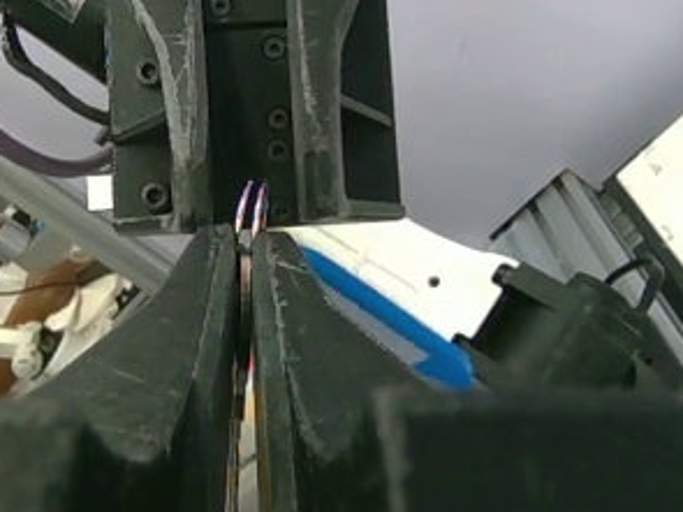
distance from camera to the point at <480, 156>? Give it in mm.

~793 mm

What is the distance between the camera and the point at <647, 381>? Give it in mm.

~534 mm

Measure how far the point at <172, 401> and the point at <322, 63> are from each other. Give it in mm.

~123 mm

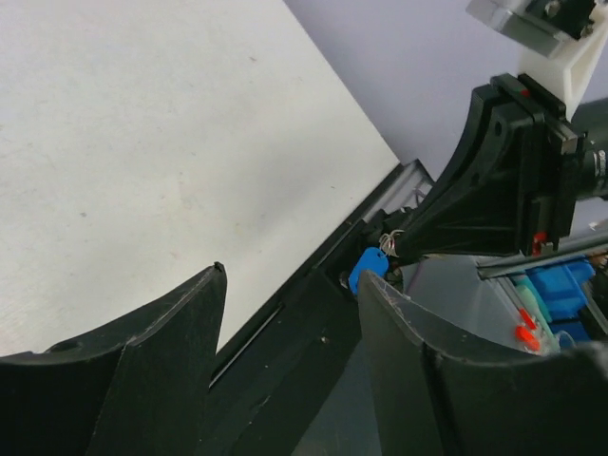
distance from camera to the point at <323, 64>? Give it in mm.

~759 mm

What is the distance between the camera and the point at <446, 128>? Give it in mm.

~759 mm

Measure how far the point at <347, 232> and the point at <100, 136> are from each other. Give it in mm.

~394 mm

